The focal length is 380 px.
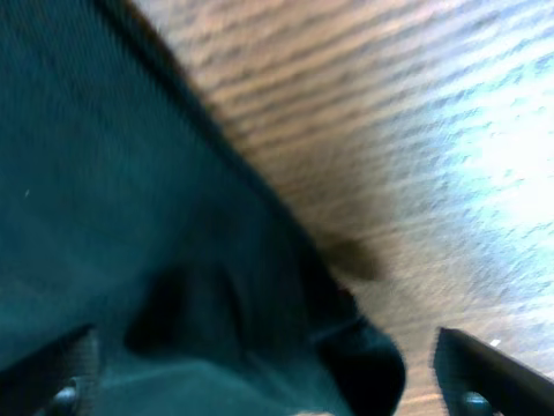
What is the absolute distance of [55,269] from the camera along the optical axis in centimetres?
10.4

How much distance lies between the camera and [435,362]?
3.76 inches

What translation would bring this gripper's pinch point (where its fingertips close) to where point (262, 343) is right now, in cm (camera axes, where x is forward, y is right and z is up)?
(1.8, -0.4, -0.7)

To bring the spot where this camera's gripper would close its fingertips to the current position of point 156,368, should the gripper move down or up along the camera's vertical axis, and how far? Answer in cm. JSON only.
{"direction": "down", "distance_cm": 1.8}

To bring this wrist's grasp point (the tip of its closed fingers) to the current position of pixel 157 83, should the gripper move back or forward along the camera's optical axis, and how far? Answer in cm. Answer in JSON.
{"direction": "back", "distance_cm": 2.0}

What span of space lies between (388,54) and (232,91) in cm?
3.2

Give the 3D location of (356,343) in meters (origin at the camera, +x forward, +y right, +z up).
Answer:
(0.122, 0.026, -0.044)

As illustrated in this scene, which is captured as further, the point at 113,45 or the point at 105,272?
the point at 105,272

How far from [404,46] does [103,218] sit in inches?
3.14

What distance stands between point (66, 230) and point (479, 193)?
0.10m

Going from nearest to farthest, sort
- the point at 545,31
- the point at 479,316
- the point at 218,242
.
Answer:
the point at 545,31 < the point at 218,242 < the point at 479,316

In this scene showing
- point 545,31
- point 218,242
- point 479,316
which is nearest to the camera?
point 545,31

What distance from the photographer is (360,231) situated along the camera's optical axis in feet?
0.33

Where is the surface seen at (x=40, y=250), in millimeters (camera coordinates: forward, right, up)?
(100, -64, -11)

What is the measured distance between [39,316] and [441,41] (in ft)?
0.43

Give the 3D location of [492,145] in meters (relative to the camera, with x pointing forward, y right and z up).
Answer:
(0.084, 0.049, 0.014)

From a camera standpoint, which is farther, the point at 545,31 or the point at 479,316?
the point at 479,316

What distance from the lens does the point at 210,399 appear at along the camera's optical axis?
14.3cm

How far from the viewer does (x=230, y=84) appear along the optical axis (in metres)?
0.08

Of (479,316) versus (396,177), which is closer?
(396,177)

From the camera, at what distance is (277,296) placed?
4.24 inches

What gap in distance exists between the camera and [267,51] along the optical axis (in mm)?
72

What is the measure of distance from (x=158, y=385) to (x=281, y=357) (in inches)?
2.09

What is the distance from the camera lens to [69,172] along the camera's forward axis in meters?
0.09

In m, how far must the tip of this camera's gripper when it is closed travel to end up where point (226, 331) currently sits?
0.02

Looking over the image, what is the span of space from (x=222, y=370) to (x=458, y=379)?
0.07 metres

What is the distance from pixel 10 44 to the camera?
0.233ft
